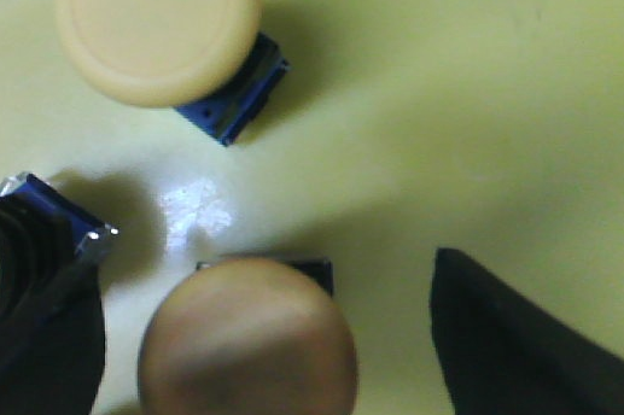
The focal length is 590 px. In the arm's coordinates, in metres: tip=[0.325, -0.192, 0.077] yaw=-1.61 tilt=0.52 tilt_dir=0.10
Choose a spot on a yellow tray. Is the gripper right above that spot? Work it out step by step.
Yellow tray: at (460, 9)
Where the gripper would land: (277, 302)
Error right in the picture ~ 0.054 m
Error up in the picture ~ 0.081 m
Picture right, in the arm's axes = (cos(yaw), sin(yaw)) = (cos(-1.61), sin(-1.61)) = (-0.039, -0.999)
Picture up, in the arm's axes = (-sin(yaw), cos(yaw)) = (0.999, -0.039)
Move = error right * picture right + error up * picture up = 0.054 * (-0.039, -0.999) + 0.081 * (0.999, -0.039) = (0.079, -0.057) m
Target = tip + move = (0.325, -0.192) + (0.079, -0.057) = (0.404, -0.249) m
Distance to move = sqrt(0.079**2 + (-0.057)**2) = 0.097 m
Lined up (within 0.02 m)? 0.097 >= 0.02, so no
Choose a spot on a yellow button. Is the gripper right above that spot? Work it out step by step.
Yellow button: at (159, 3)
Where the gripper would land: (277, 302)
Error right in the picture ~ -0.019 m
Error up in the picture ~ 0.056 m
Picture right, in the arm's axes = (cos(yaw), sin(yaw)) = (cos(-1.61), sin(-1.61)) = (-0.039, -0.999)
Picture up, in the arm's axes = (-sin(yaw), cos(yaw)) = (0.999, -0.039)
Move = error right * picture right + error up * picture up = -0.019 * (-0.039, -0.999) + 0.056 * (0.999, -0.039) = (0.057, 0.017) m
Target = tip + move = (0.325, -0.192) + (0.057, 0.017) = (0.382, -0.175) m
Distance to move = sqrt(0.057**2 + 0.017**2) = 0.059 m
Lined up (within 0.02 m)? 0.059 >= 0.02, so no
